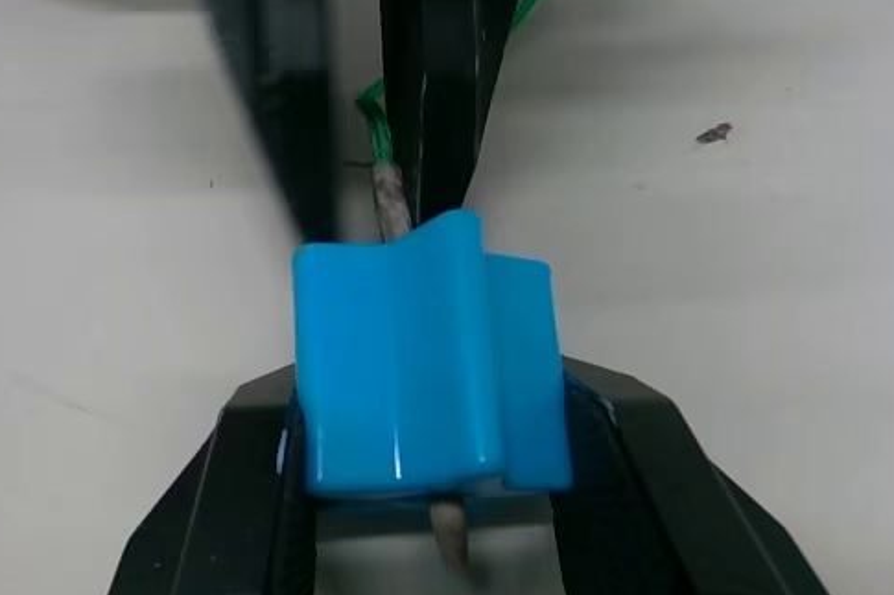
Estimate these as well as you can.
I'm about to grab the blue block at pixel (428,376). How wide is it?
Just about 29 mm.
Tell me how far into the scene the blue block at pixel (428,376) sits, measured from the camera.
It's about 76 mm away.
